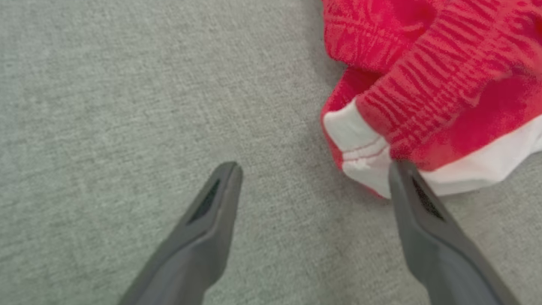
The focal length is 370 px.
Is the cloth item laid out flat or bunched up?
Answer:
Bunched up
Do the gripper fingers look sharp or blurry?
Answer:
The gripper fingers look blurry and out of focus.
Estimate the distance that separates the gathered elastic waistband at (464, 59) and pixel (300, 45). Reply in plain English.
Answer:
The vector from the gathered elastic waistband at (464, 59) to pixel (300, 45) has a length of 87 millimetres.
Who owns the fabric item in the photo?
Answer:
I can't tell who owns it from the photo.
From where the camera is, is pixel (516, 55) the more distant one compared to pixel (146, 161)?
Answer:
no
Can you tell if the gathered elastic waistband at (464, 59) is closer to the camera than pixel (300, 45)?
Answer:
yes
